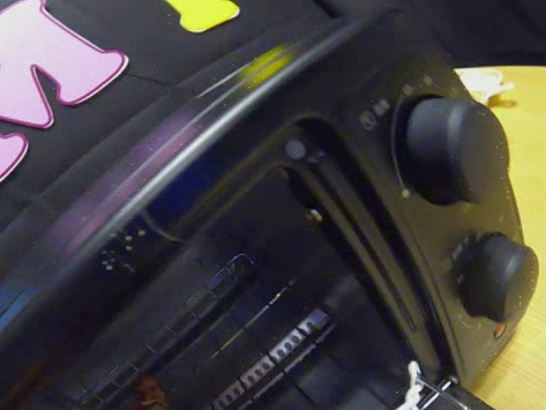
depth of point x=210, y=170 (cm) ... 7
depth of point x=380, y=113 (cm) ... 9
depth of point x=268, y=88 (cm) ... 8
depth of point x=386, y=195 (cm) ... 10
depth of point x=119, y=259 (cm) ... 7
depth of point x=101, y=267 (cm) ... 7
